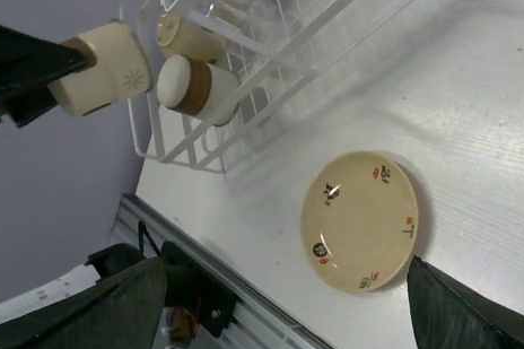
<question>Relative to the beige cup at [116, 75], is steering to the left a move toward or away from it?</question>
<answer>toward</answer>
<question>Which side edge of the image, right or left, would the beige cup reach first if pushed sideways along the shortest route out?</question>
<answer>left</answer>
